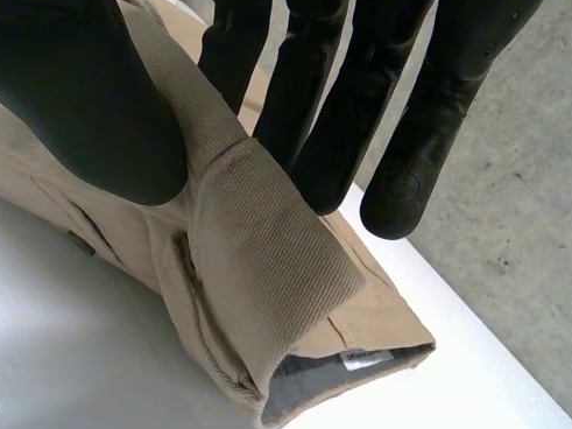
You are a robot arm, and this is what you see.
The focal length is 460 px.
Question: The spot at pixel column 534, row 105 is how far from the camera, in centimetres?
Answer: 62.5 centimetres

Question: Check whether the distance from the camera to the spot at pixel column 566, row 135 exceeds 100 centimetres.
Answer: No

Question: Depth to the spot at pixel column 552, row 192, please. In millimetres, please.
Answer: 614 millimetres

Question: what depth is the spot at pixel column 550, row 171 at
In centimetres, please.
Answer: 61.5 centimetres

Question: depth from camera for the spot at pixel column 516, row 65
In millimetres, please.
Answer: 636 millimetres

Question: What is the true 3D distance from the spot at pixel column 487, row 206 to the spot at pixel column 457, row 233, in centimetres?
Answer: 5.4 centimetres

